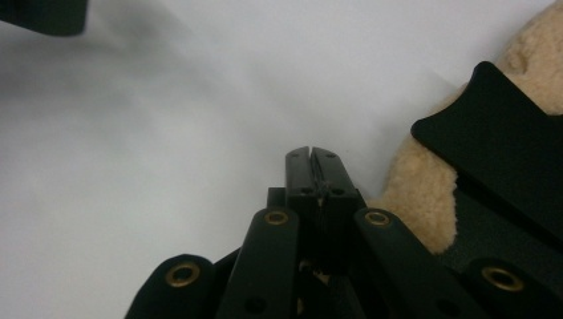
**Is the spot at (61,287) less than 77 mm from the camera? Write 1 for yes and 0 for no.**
0

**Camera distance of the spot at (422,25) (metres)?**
The camera is 0.178 m from the spot at (422,25).

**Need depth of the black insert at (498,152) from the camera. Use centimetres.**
Estimated at 10.9 cm.

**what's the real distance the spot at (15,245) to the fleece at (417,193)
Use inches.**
Somewhere around 6.8 in.

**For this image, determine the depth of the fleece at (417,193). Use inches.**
4.1 in, roughly.

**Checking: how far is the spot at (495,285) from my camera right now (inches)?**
The spot at (495,285) sits about 2.1 in away.

